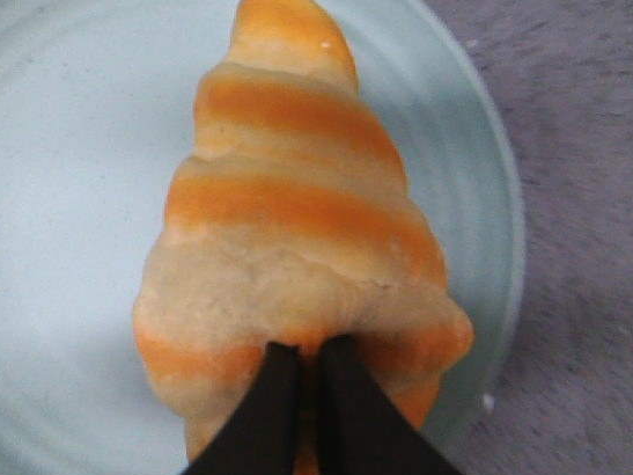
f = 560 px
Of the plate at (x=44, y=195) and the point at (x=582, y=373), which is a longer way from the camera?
The point at (x=582, y=373)

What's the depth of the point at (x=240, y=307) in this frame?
4.3 inches

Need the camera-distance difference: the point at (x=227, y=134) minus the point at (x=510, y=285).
-2.4 inches

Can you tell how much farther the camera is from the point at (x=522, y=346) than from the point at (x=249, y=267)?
4.1 inches

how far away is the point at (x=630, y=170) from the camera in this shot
9.3 inches

